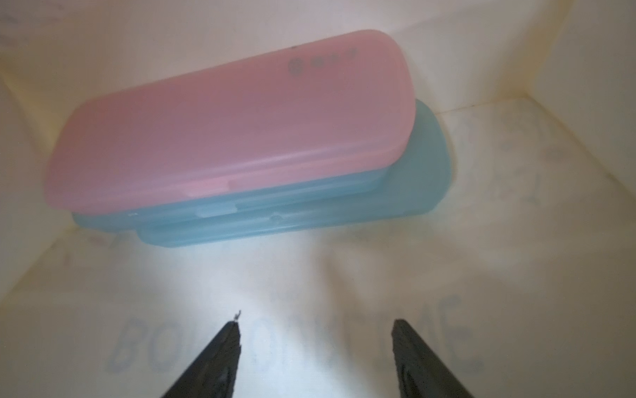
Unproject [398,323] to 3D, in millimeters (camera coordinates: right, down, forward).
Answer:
(31, 45, 91)

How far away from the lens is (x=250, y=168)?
0.377ft

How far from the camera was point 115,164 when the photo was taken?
0.130 m

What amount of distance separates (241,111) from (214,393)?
0.112m

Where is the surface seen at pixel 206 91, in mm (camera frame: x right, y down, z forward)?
(-63, -56, 133)

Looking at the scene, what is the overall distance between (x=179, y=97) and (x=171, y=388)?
131mm

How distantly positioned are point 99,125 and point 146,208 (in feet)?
0.189

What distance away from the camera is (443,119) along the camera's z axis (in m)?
0.173

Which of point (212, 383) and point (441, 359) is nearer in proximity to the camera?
point (212, 383)

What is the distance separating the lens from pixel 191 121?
12.8 cm

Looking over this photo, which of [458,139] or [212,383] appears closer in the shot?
[212,383]

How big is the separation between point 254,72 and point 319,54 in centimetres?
3.7

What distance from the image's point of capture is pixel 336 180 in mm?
124

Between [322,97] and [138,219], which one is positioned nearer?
[322,97]

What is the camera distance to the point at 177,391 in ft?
0.204

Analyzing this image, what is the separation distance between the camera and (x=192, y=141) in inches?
4.87

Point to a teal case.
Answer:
(421, 164)

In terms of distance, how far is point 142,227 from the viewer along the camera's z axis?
159 mm

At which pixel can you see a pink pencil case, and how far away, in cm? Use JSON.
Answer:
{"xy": [232, 124], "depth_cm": 12.2}
